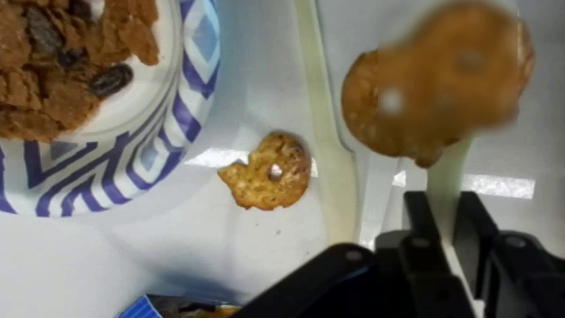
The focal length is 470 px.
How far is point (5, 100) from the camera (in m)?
0.20
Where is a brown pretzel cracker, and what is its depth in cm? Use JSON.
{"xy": [263, 191], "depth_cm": 21.6}
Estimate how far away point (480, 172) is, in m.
0.21
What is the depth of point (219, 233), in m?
0.23
